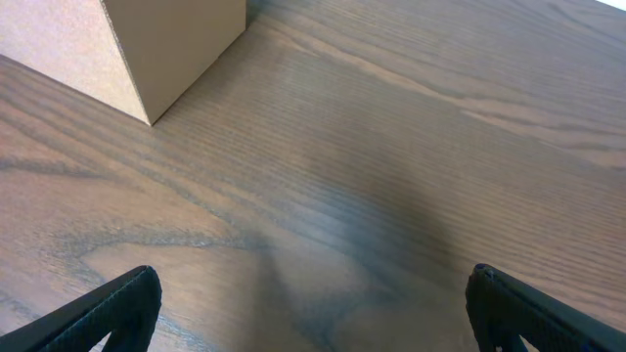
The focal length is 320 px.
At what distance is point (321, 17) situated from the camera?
1.067 ft

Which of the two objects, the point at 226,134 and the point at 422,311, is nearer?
the point at 422,311

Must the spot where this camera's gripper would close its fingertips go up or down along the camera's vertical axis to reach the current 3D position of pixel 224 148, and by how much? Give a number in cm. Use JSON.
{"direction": "up", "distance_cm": 5.4}

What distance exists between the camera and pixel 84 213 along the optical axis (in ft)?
0.609

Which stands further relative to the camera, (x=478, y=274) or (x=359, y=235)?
(x=359, y=235)

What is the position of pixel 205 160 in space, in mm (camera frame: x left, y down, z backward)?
(72, -9, -218)

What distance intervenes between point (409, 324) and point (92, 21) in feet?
0.784

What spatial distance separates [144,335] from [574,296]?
10.27 inches

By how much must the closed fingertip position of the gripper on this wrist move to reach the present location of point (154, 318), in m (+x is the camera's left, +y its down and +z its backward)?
(0.047, 0.009, -0.001)

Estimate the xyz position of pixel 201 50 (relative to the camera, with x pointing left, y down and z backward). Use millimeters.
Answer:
(83, -95, -240)

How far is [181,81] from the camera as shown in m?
0.234

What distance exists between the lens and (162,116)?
0.754 ft

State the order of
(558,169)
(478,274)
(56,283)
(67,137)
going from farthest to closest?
(558,169)
(67,137)
(56,283)
(478,274)

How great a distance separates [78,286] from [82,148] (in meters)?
0.090

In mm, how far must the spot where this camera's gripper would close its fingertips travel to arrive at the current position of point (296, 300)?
95

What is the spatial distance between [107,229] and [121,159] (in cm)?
4.8

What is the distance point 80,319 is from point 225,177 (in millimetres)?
149

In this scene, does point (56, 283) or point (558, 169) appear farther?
point (558, 169)

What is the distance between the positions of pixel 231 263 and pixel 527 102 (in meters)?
0.316

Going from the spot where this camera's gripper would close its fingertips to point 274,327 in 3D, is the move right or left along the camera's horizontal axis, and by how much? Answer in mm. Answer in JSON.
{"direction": "left", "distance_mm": 19}

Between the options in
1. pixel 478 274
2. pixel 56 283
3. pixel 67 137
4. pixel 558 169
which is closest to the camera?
pixel 478 274

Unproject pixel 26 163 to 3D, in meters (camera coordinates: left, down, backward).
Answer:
(0.175, -0.007, -0.195)

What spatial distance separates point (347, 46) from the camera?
12.14 inches

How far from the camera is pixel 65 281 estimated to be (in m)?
0.167

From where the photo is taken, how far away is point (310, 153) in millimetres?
236

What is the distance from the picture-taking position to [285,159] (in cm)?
22.9

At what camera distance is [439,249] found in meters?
0.214
